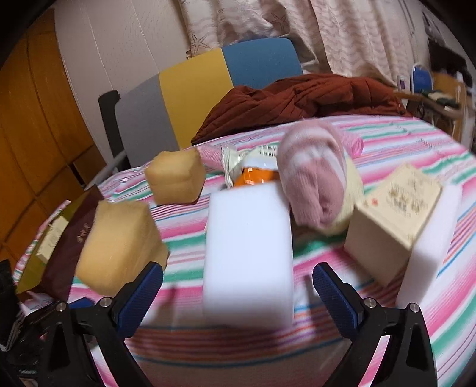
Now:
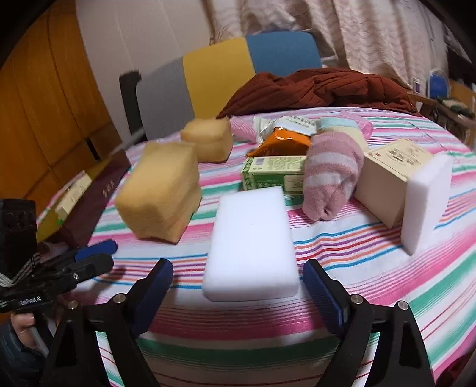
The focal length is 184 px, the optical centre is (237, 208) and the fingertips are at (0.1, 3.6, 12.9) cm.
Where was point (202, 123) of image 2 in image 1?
[168, 158]
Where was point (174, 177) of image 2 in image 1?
[127, 248]
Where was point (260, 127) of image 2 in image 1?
[229, 164]
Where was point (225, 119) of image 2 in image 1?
[194, 151]
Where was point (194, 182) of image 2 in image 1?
[155, 245]
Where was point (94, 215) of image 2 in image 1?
[71, 264]
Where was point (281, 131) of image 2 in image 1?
[252, 172]
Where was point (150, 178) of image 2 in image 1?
[103, 250]
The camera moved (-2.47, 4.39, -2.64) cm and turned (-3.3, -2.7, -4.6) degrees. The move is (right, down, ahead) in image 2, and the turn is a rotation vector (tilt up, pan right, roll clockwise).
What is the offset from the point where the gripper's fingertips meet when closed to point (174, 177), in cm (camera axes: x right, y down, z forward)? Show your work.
Match in image 1: (127, 248)
Lens distortion: too large to triangulate
Depth by eye: about 14.6 cm
Right of the camera: about -5.3 cm
Down from the camera: about -2.6 cm
Offset = (right, down, depth) - fingertips = (-5.3, -2.6, 14.6) - (0.1, 3.6, 12.9) = (-5.4, -6.2, 1.7) cm
Between the fingers? no
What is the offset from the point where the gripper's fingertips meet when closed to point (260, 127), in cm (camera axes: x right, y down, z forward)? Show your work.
Match in image 1: (229, 164)
Lens distortion: too large to triangulate
Depth by eye: about 21.4 cm
Right of the camera: about 2.9 cm
Down from the camera: about -10.2 cm
Offset = (right, down, depth) - fingertips = (2.9, -10.2, 21.4) - (0.1, 3.6, 12.9) = (2.8, -13.8, 8.5) cm
Between the fingers? no
